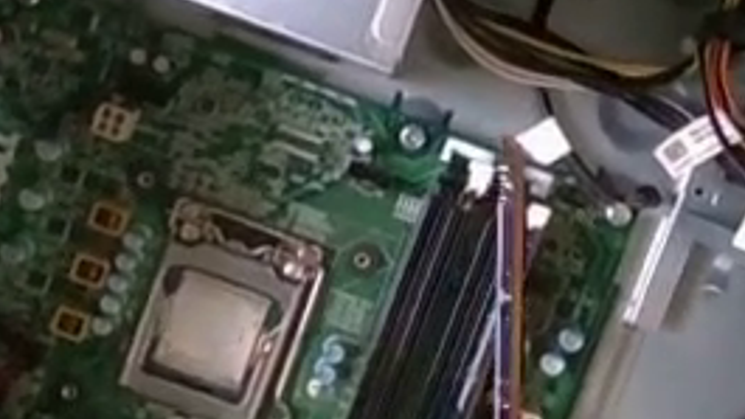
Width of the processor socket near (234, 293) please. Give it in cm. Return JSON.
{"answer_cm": 4.9}

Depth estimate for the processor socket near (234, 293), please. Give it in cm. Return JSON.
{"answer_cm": 36.1}

